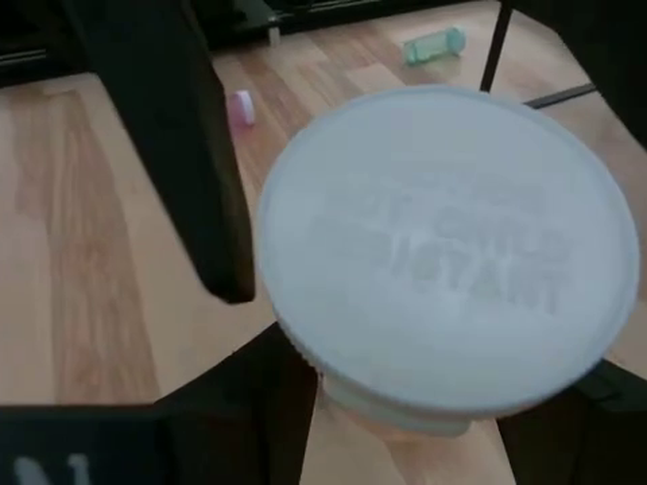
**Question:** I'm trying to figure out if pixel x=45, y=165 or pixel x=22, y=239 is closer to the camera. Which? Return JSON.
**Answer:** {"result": "pixel x=22, y=239"}

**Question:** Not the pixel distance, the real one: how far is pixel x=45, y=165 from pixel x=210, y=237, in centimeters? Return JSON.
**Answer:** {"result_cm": 35.4}

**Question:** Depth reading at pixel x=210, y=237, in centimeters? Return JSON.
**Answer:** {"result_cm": 5.3}

